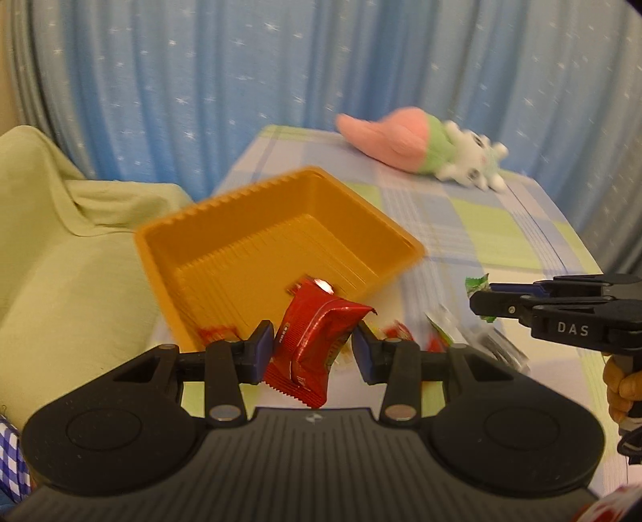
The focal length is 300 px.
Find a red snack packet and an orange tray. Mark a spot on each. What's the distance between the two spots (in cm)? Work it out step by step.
Red snack packet: at (317, 341), depth: about 13.8 cm
Orange tray: at (225, 257), depth: about 37.1 cm
Offset across the image: about 12.1 cm
Depth offset = 37.1 - 13.8 = 23.3 cm
Total distance = sqrt(offset across the image^2 + depth offset^2) = sqrt(12.1^2 + 23.3^2) = 26.3 cm
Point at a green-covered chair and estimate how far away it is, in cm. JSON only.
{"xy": [60, 249], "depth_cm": 77.6}
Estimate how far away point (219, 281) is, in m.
0.344
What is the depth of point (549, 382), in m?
0.266
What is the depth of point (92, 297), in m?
0.673
